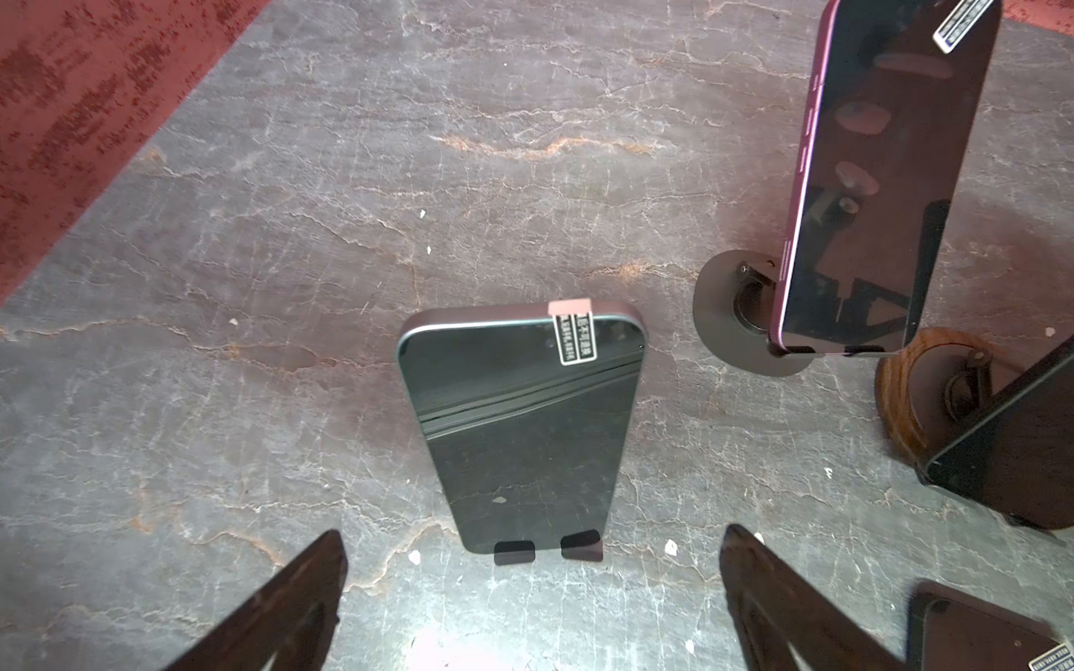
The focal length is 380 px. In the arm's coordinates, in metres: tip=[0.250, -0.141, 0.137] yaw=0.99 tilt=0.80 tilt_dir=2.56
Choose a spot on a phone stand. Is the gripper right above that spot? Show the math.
Phone stand: at (740, 273)
Going straight down, the gripper lands at: (530, 517)
Error right in the image ≈ 0.144 m
Error up in the image ≈ 0.136 m
Image right, in the arm's axes = (cos(yaw), sin(yaw)) = (cos(0.99), sin(0.99)) = (0.549, 0.836)
Image up, in the arm's axes = (-sin(yaw), cos(yaw)) = (-0.836, 0.549)
Move = error right × image right + error up × image up = 0.144 × (0.549, 0.836) + 0.136 × (-0.836, 0.549) = (-0.035, 0.195) m
Goal = tip + move = (0.250, -0.141) + (-0.035, 0.195) = (0.215, 0.054) m
Distance to move = √((-0.035)² + 0.195²) = 0.198 m
Lined up (within 0.02 m)? 0.198 ≥ 0.02, so no
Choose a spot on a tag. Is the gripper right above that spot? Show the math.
Tag: at (956, 26)
Going straight down, the gripper lands at: (530, 517)
Error right in the image ≈ 0.174 m
Error up in the image ≈ 0.175 m
Image right, in the arm's axes = (cos(yaw), sin(yaw)) = (cos(0.99), sin(0.99)) = (0.549, 0.836)
Image up, in the arm's axes = (-sin(yaw), cos(yaw)) = (-0.836, 0.549)
Move = error right × image right + error up × image up = 0.174 × (0.549, 0.836) + 0.175 × (-0.836, 0.549) = (-0.051, 0.242) m
Goal = tip + move = (0.250, -0.141) + (-0.051, 0.242) = (0.199, 0.101) m
Distance to move = √((-0.051)² + 0.242²) = 0.247 m
Lined up (within 0.02 m)? 0.247 ≥ 0.02, so no
